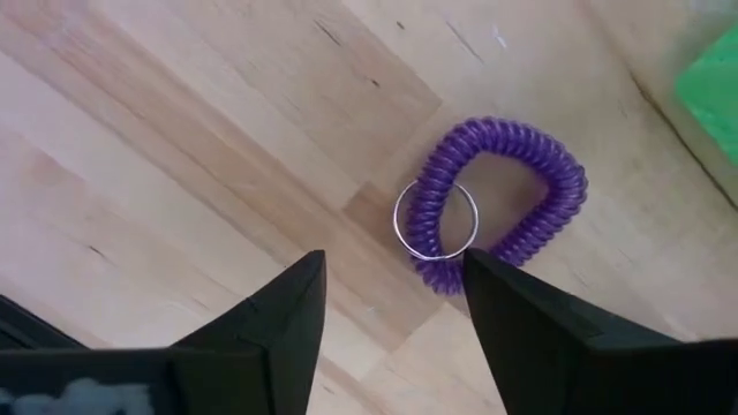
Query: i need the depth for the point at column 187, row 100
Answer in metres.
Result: 0.103 m
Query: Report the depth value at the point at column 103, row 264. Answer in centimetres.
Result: 11.9 cm
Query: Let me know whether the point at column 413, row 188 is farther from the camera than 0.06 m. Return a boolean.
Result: true
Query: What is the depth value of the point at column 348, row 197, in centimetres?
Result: 11.1 cm
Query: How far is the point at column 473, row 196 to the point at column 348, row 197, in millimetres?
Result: 37 mm
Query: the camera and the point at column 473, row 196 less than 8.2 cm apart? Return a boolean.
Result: false
